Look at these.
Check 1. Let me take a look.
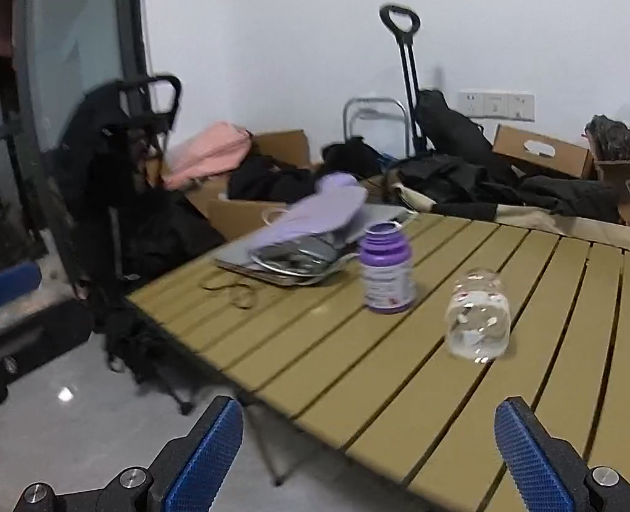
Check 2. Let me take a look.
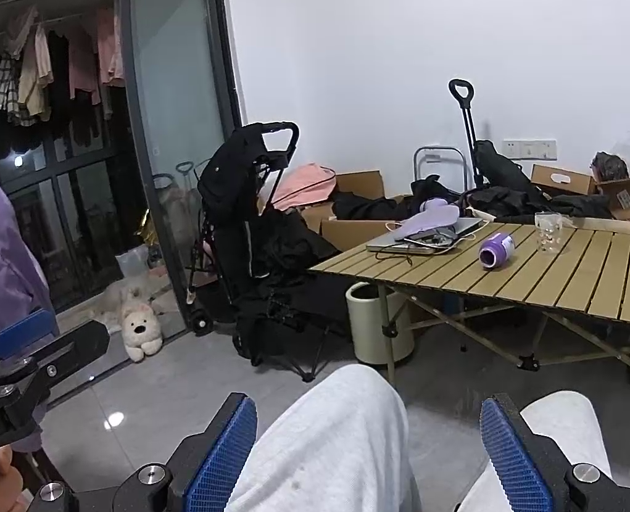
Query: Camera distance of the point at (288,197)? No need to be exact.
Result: Measured from the camera, the point at (288,197) is 204 centimeters away.
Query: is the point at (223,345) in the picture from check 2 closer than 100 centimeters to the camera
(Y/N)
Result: N
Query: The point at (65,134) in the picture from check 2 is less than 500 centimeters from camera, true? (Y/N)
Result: Y
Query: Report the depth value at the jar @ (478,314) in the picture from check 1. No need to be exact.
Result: The estimated depth of the jar @ (478,314) in the picture from check 1 from the camera is 32 centimeters.
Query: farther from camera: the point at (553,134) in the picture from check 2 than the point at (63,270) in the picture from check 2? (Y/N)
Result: N
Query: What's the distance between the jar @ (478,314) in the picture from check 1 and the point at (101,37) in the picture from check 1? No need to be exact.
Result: The distance separating the jar @ (478,314) in the picture from check 1 and the point at (101,37) in the picture from check 1 is roughly 203 centimeters.
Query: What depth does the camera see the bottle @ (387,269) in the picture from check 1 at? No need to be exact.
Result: The distance between the lens and the bottle @ (387,269) in the picture from check 1 is 42 centimeters.
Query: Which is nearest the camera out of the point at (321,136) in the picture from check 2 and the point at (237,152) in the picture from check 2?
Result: Of the two, the point at (321,136) in the picture from check 2 and the point at (237,152) in the picture from check 2, the one nearest the camera is the point at (237,152) in the picture from check 2.
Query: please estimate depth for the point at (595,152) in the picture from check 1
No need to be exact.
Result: The point at (595,152) in the picture from check 1 is at a depth of 68 centimeters.
